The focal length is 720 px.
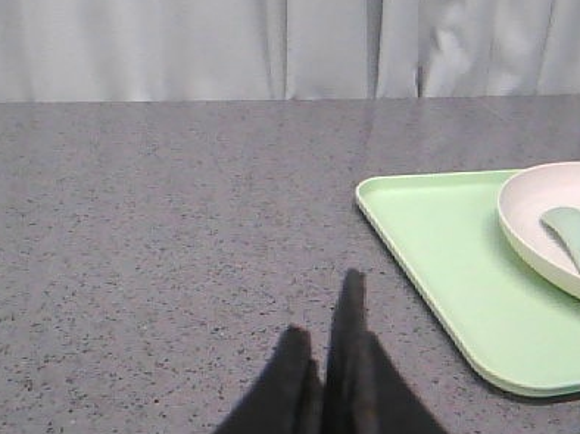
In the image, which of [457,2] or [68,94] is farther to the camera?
[457,2]

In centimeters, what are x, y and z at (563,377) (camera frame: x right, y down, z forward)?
(15.4, 9.0, 39.9)

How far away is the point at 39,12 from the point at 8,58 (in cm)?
5.5

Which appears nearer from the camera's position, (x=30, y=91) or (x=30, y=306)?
(x=30, y=306)

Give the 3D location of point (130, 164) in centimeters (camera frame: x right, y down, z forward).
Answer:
(-13.7, -4.6, 63.4)

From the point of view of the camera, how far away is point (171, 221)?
21.51 inches

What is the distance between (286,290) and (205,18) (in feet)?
1.28

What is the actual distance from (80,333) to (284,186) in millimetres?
240

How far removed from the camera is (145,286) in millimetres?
467

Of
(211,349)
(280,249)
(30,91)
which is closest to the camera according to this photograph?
(211,349)

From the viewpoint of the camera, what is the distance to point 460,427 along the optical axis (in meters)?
0.37

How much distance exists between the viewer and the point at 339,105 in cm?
81.0

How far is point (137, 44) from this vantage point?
755 millimetres

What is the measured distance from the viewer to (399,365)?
40.8 cm

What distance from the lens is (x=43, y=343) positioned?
1.353 ft

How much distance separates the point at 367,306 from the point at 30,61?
0.47 m

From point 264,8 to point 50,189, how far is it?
1.024 feet

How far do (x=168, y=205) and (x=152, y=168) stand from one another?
7.2cm

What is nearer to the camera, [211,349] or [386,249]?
[211,349]

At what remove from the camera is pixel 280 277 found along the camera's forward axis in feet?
1.59

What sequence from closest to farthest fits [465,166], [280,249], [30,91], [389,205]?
[280,249]
[389,205]
[465,166]
[30,91]

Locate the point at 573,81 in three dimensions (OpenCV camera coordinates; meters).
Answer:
(0.362, -0.173, 0.906)

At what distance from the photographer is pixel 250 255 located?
20.00 inches
